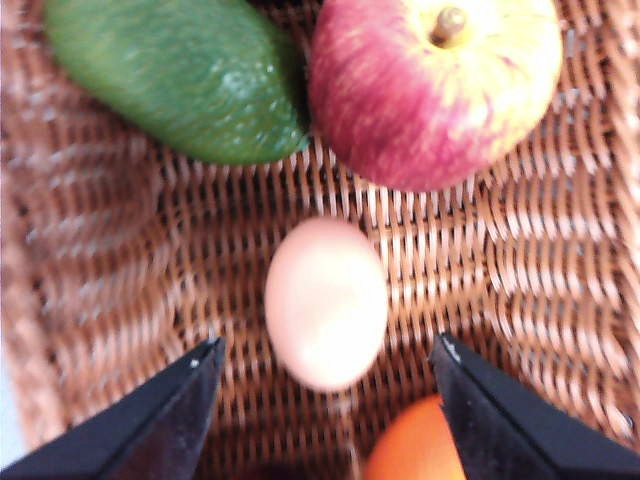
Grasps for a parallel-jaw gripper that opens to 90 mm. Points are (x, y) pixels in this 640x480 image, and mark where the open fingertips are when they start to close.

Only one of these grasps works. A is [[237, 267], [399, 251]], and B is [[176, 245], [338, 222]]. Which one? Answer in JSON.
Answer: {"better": "A", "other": "finger_hits_object"}

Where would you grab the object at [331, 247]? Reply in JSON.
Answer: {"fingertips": [[237, 297], [404, 288]]}

